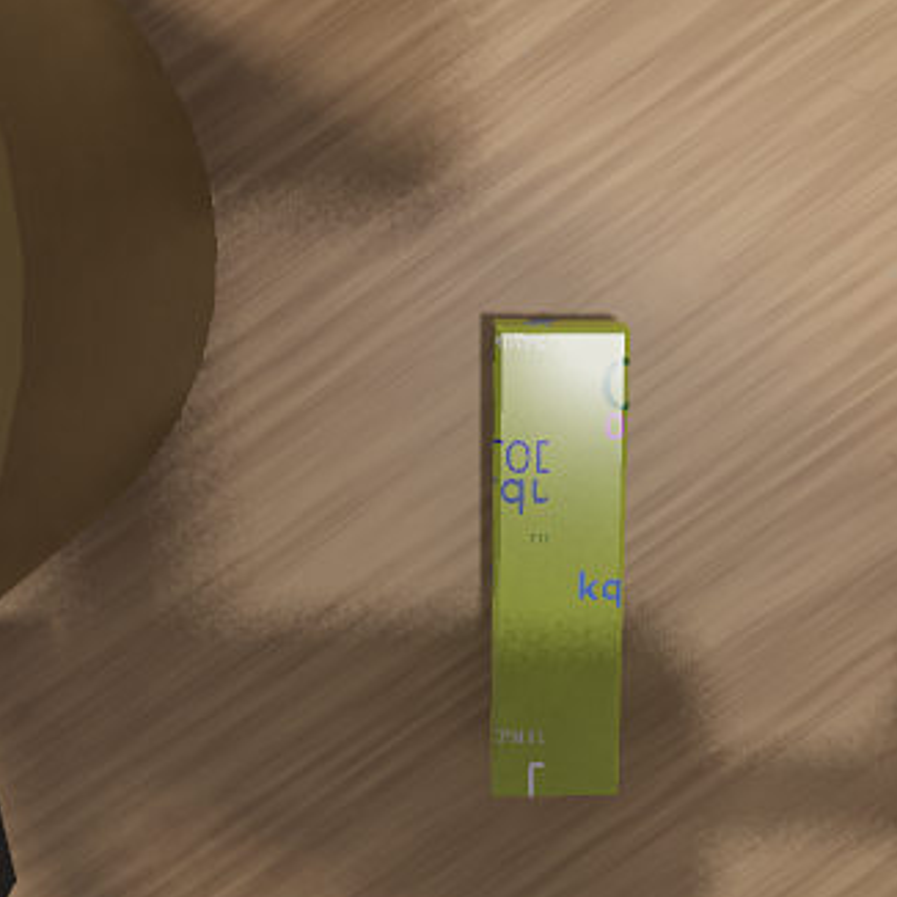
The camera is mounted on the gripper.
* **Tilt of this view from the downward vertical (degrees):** 10
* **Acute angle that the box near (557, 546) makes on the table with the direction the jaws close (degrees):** 88
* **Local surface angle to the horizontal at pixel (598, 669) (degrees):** 0
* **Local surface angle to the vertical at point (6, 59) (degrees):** 0
